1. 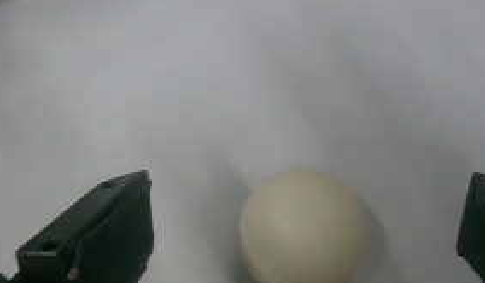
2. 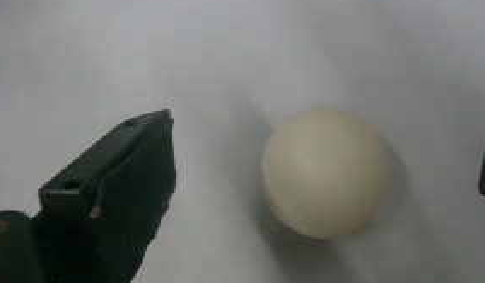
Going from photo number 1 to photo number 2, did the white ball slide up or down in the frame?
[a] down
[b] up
b
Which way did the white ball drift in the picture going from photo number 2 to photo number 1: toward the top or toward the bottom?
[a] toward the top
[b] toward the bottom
b
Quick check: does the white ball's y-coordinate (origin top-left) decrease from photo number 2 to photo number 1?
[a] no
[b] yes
a
